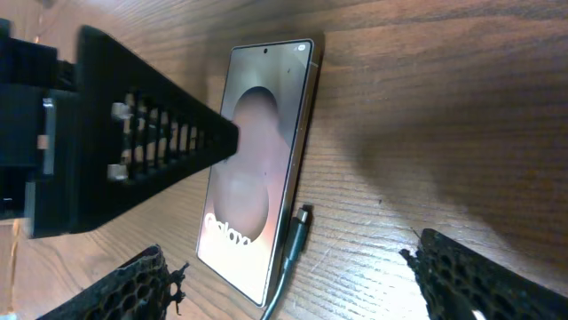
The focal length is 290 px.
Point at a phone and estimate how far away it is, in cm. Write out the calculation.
Pixel: (272, 68)
Opposite edges: (232, 285), (278, 43)
Size in the image = sqrt((278 - 232)^2 + (285 - 43)^2) = 246 px
Real size ≈ 16.3 cm
Depth = focal length * real size / size in the image = 290 * 16.3 / 246 = 19.2 cm
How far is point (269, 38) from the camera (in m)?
0.202
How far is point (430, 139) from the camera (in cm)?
13.1
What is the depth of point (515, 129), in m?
0.112
